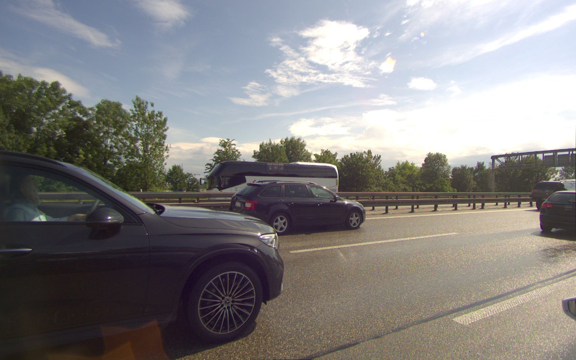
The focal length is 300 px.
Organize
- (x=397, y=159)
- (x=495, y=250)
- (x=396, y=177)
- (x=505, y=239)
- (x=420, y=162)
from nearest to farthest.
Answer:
(x=495, y=250) → (x=505, y=239) → (x=396, y=177) → (x=420, y=162) → (x=397, y=159)

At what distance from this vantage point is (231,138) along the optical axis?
157 feet

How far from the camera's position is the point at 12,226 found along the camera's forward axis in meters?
3.17

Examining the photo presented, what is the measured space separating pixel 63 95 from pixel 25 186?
37232 millimetres

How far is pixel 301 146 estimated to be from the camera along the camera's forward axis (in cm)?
4667

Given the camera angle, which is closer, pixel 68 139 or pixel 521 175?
pixel 68 139

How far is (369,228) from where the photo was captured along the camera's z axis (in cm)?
932

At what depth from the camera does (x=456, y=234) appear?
28.7ft

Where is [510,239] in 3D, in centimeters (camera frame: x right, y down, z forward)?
(604, 150, 811)

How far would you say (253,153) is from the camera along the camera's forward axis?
40063 millimetres

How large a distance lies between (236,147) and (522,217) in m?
41.1

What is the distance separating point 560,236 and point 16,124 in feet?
137

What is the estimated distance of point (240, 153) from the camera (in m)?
48.0

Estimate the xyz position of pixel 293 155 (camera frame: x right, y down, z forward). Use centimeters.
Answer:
(49, -398, 4551)

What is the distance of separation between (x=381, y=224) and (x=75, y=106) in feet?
111

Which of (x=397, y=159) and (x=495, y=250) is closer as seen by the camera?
(x=495, y=250)

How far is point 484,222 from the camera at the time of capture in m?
11.1

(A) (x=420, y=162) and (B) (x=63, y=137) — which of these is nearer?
(B) (x=63, y=137)

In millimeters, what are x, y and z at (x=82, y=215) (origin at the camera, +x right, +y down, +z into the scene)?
(-1583, 242, 2249)

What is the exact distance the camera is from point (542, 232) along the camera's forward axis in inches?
361

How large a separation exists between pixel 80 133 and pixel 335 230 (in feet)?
122

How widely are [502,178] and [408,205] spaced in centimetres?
7219

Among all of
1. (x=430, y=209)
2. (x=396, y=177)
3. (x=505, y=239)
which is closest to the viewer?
(x=505, y=239)
